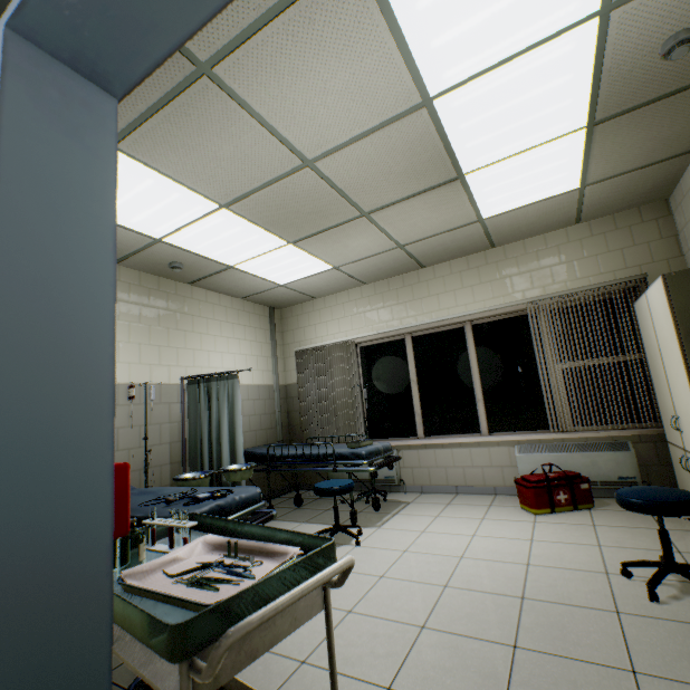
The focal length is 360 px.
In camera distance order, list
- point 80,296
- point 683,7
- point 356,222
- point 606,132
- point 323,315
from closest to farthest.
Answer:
point 80,296 → point 683,7 → point 606,132 → point 356,222 → point 323,315

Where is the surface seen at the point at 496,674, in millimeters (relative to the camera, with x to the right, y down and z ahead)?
(717, 1562, 1677)

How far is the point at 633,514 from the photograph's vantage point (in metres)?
3.48

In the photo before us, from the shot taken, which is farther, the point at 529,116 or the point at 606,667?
the point at 529,116

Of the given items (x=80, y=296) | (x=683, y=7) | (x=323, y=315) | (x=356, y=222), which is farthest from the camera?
(x=323, y=315)

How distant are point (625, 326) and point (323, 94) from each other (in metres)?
4.29

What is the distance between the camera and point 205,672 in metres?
0.72

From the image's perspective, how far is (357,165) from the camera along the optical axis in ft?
9.83

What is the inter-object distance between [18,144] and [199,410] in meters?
4.14

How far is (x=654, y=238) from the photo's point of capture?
13.4 ft

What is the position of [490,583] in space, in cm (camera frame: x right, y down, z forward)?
(103, 168, 249)

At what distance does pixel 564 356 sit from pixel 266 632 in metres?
4.79

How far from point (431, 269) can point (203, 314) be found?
3.49 meters

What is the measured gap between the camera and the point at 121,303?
14.2ft

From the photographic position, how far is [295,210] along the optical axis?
3.57 metres

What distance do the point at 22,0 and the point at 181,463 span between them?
4777mm

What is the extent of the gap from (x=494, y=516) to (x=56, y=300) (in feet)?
14.1

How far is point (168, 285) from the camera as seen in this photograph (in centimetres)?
491

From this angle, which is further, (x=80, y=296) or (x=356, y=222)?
(x=356, y=222)

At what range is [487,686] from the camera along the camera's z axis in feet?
5.31

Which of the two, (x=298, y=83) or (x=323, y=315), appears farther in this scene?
(x=323, y=315)

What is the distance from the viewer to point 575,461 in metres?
4.14

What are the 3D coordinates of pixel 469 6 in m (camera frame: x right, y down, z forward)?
(0.65, -1.76, 1.85)
